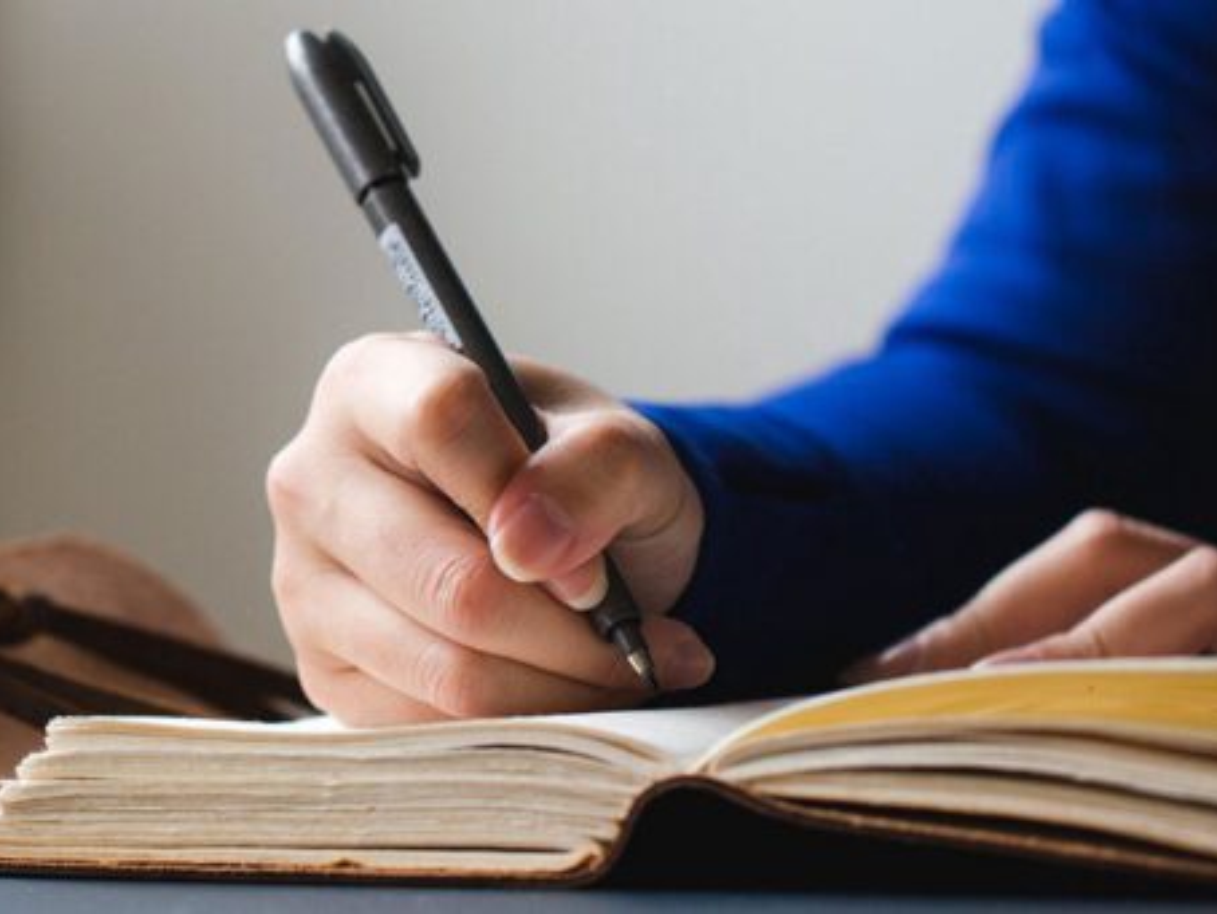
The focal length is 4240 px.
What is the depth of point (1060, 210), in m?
1.023
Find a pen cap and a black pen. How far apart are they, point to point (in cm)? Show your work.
Pen cap: at (349, 111), depth ≈ 80.4 cm
Black pen: at (427, 261), depth ≈ 77.7 cm
Offset in the image plane ≈ 3.4 cm
Depth offset = 80.4 − 77.7 = 2.7 cm
Distance = √(offset in the image plane² + depth offset²) = √(3.4² + 2.7²) = 4.3 cm
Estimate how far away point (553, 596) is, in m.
0.741
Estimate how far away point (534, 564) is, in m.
0.721
